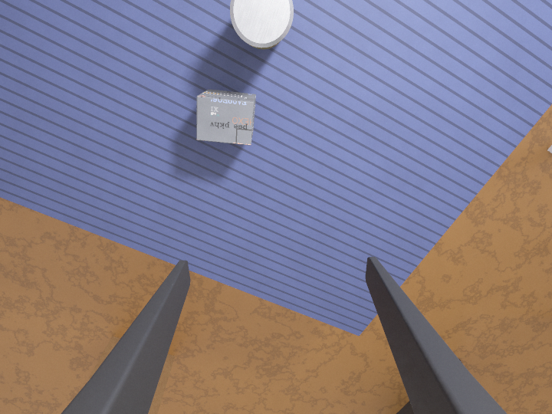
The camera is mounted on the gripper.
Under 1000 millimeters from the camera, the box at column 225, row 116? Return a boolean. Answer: True
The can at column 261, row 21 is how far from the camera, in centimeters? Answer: 33.7 centimeters.
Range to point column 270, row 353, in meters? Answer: 2.012 meters.
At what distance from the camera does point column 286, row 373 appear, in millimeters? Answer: 2094 millimeters.
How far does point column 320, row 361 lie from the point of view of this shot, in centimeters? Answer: 205.4 centimeters.
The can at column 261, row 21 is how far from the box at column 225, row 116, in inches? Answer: 4.6 inches.
